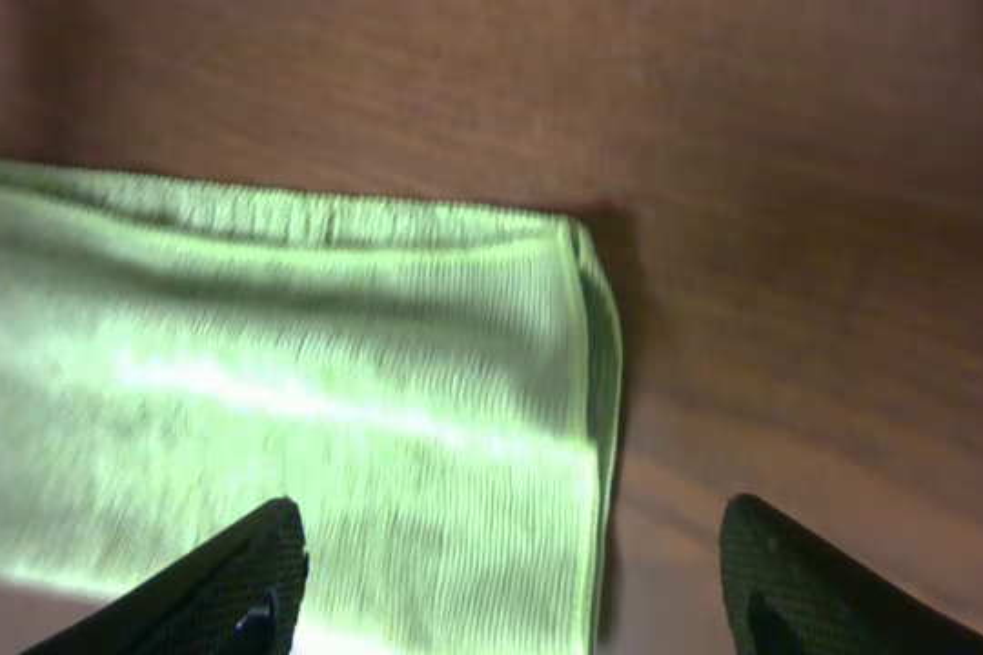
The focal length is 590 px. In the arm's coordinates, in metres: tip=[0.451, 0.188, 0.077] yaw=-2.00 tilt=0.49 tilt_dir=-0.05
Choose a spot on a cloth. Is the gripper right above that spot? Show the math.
Cloth: at (221, 346)
Spot straight below the gripper: (561, 447)
Error right in the image ~ -0.116 m
Error up in the image ~ 0.030 m
Image right, in the arm's axes = (cos(yaw), sin(yaw)) = (cos(-2.00), sin(-2.00)) = (-0.416, -0.909)
Image up, in the arm's axes = (-sin(yaw), cos(yaw)) = (0.909, -0.416)
Move = error right * image right + error up * image up = -0.116 * (-0.416, -0.909) + 0.030 * (0.909, -0.416) = (0.076, 0.093) m
New position = tip + move = (0.451, 0.188) + (0.076, 0.093) = (0.527, 0.281) m
Distance to move = sqrt(0.076**2 + 0.093**2) = 0.120 m
Lined up (within 0.02 m)? 0.120 >= 0.02, so no
